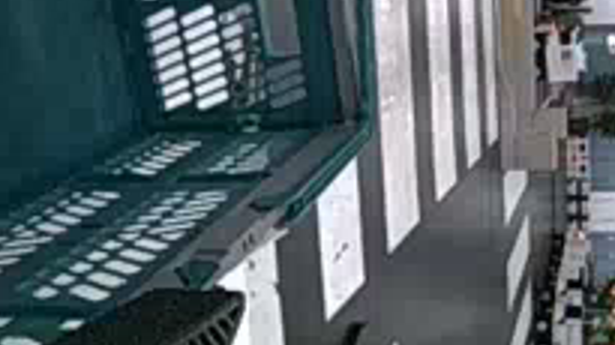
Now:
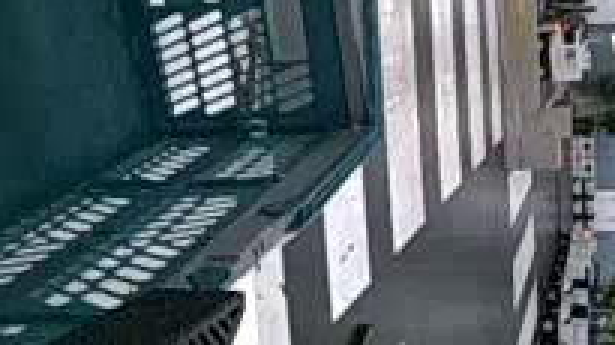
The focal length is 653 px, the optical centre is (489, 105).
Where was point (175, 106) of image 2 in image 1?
[167, 100]
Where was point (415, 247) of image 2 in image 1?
[409, 246]
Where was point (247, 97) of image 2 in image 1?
[240, 92]
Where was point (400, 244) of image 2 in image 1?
[394, 243]
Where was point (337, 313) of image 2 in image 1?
[331, 312]
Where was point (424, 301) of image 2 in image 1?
[418, 300]
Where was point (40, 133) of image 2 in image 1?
[30, 126]
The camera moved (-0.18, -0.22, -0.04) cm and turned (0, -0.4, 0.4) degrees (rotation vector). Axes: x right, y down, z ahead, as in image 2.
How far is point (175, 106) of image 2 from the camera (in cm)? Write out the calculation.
Same point in image 1: (167, 100)
Lens distortion: small
With the camera's turn undone = (167, 100) rotated by (0, 0.4, -0.4) degrees = (173, 102)
Shift in y = 102 - 106 = -4 px, too small to triangulate
Estimated depth ≈ 41.5 cm
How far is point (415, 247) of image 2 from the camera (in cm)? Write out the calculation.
Same point in image 1: (409, 246)
Lens distortion: small
With the camera's turn undone = (409, 246) rotated by (0, 0.4, -0.4) degrees = (415, 246)
Shift in y = 246 - 247 = -1 px, too small to triangulate
Estimated depth ≈ 350.8 cm
